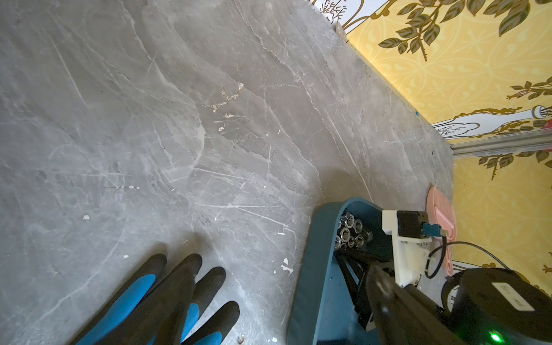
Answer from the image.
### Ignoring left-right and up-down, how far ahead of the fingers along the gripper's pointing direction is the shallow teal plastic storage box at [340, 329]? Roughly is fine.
4in forward.

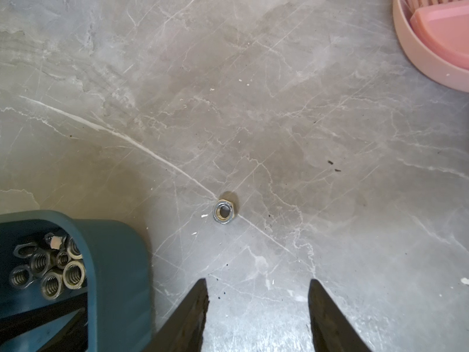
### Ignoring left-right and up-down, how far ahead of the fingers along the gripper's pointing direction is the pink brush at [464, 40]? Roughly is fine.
5in forward.

